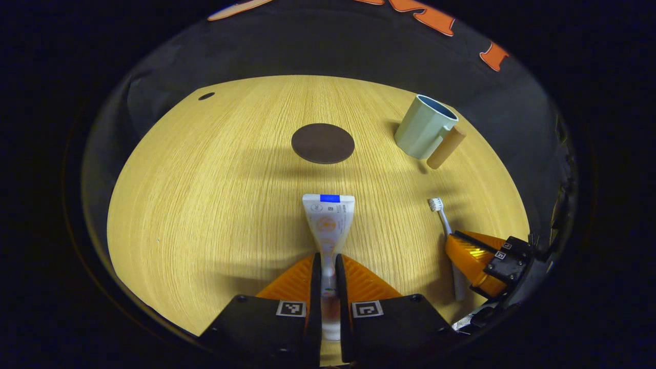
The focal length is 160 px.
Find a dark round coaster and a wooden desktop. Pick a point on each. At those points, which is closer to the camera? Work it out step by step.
Dark round coaster: pixel (323, 144), depth ≈ 23.8 cm
Wooden desktop: pixel (205, 205), depth ≈ 16.4 cm
Comparison: 16.4 < 23.8
Closer to the camera: wooden desktop
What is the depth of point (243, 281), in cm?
12.6
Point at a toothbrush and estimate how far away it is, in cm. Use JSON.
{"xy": [441, 215], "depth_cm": 19.5}
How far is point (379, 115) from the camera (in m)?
0.317
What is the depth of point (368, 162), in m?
0.233
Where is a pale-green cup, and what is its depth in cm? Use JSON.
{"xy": [423, 128], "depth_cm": 20.3}
